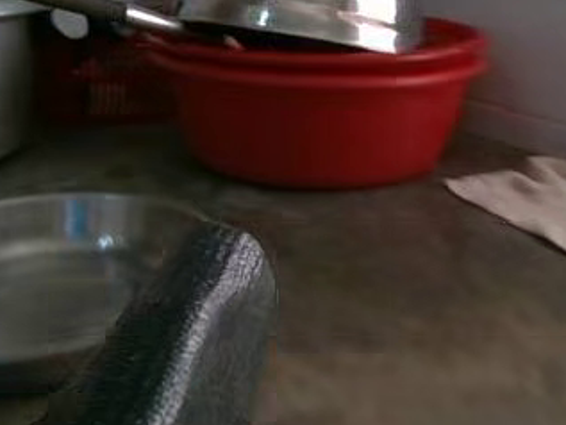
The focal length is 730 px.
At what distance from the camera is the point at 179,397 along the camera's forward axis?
0.066 metres

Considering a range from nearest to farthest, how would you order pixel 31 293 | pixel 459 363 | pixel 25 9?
1. pixel 459 363
2. pixel 31 293
3. pixel 25 9

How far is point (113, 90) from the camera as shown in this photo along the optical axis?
734 millimetres

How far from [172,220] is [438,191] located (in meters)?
0.226

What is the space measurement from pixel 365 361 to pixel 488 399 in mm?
59

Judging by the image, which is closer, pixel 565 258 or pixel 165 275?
pixel 165 275

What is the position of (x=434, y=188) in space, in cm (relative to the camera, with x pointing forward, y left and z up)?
(56.4, -12.1, 1.9)

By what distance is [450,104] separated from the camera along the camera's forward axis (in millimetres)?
561

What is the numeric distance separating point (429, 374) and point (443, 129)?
0.292 m

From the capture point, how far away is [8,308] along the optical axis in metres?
0.374

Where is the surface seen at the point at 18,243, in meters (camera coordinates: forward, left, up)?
(0.417, 0.140, -0.016)

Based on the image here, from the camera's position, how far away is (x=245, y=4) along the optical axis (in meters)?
0.541

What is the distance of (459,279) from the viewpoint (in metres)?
0.412

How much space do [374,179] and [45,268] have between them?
0.250 m

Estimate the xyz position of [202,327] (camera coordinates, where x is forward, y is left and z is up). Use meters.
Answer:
(0.075, 0.008, -0.011)

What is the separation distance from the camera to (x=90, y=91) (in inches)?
28.46

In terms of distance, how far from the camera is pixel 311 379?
324 mm

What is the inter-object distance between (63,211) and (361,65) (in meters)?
0.211

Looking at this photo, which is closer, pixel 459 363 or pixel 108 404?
pixel 108 404

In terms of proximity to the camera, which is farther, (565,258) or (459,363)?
(565,258)

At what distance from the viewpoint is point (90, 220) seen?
0.426 metres

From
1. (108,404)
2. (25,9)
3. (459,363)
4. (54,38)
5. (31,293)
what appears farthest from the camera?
(54,38)
